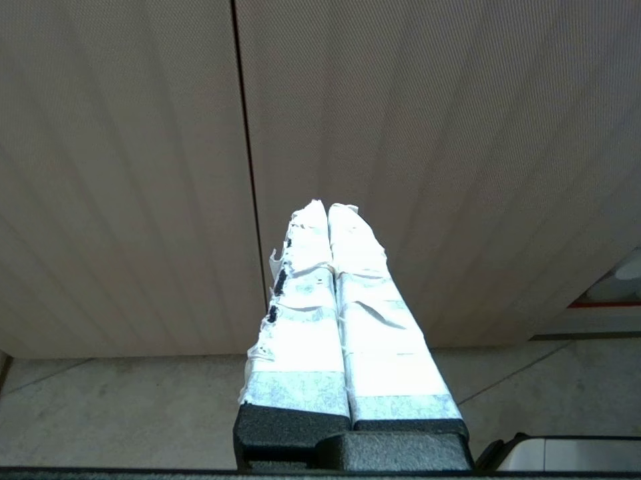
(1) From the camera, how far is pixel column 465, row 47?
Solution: about 281 mm
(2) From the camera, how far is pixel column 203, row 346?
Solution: about 674 mm
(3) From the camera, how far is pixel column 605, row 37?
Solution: about 285 mm
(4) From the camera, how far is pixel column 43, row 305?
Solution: about 530 mm
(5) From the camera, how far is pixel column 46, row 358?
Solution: about 687 mm
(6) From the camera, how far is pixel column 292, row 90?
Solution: about 295 mm
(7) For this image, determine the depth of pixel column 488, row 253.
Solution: about 496 mm
